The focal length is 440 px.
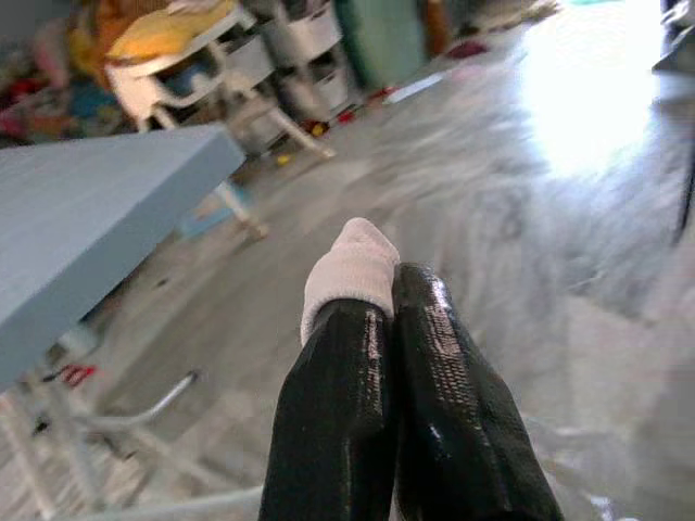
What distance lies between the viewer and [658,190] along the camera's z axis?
1.09m

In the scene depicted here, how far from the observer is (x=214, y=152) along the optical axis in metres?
0.47

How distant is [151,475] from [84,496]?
0.39m

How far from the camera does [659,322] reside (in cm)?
86.2

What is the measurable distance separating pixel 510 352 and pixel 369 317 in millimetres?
933

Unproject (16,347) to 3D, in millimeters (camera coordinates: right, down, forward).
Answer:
(-265, 71, 341)

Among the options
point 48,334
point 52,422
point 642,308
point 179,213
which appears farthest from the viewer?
point 642,308

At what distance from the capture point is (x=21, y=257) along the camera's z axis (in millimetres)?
413

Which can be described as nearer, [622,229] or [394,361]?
[394,361]

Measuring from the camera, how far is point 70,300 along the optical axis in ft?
1.20

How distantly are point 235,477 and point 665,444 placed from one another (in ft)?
2.69

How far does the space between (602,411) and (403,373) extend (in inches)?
35.47

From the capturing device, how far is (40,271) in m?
0.38

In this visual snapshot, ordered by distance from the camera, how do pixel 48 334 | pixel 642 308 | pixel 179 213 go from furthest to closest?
pixel 642 308 → pixel 179 213 → pixel 48 334

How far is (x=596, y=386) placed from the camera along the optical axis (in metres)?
0.82

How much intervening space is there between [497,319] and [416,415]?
98.7 centimetres

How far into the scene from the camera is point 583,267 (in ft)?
3.30

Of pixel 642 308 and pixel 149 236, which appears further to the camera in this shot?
pixel 642 308

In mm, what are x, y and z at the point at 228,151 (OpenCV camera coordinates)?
(-136, -119, 480)

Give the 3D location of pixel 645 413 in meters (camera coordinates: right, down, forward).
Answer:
(0.529, 0.278, 0.777)

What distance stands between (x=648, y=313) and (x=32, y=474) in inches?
48.16

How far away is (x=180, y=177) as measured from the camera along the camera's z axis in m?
0.44

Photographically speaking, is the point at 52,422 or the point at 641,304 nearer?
the point at 52,422
